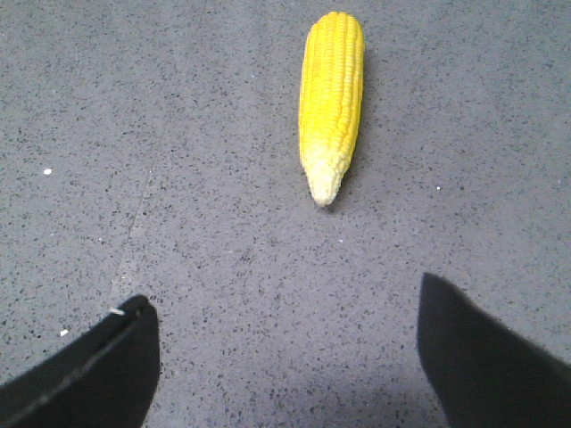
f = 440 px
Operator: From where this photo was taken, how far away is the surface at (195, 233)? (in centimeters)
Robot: 30.9 cm.
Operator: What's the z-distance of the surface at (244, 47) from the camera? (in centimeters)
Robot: 42.3 cm.
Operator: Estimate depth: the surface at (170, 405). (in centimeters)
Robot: 24.8 cm.
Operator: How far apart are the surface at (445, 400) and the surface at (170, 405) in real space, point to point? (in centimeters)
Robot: 18.9 cm.
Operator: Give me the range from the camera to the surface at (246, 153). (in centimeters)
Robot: 35.0 cm.
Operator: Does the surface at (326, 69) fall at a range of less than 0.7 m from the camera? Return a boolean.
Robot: True
